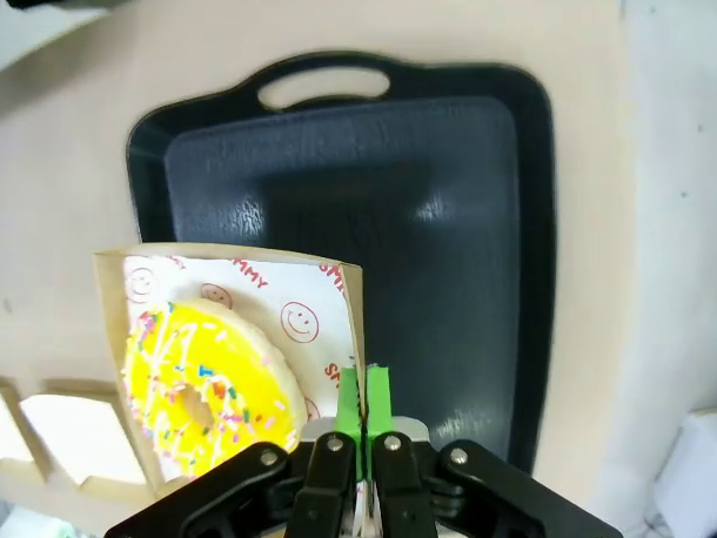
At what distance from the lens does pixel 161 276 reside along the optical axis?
169 millimetres

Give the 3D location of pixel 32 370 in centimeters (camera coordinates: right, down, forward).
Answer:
(-35.8, 10.9, 36.0)

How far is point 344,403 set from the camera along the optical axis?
4.97 inches

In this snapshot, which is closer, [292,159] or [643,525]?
[292,159]

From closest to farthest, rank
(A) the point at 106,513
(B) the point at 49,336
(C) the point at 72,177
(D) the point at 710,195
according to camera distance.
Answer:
(C) the point at 72,177, (B) the point at 49,336, (A) the point at 106,513, (D) the point at 710,195

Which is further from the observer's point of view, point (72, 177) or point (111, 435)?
point (111, 435)

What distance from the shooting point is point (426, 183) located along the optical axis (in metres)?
0.280

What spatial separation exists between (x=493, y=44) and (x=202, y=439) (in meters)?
0.291

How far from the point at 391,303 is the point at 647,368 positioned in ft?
4.758

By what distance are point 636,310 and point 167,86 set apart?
145.4 centimetres

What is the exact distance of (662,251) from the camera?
1.147 meters

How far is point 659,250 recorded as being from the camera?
3.767ft

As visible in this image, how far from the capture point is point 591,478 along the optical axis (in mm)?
351

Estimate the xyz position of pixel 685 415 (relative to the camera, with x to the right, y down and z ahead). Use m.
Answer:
(1.366, 0.599, 1.323)

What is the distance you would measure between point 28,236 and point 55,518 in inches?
18.00

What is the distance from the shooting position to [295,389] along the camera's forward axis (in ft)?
0.532

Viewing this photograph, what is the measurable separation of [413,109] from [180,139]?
16.6 cm

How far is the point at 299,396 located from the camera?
0.536ft

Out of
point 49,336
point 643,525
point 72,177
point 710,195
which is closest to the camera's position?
point 72,177

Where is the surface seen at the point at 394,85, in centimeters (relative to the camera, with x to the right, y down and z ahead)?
(2.3, -11.6, 25.2)

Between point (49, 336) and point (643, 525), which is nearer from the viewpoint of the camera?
point (49, 336)

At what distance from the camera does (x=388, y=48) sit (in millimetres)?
259
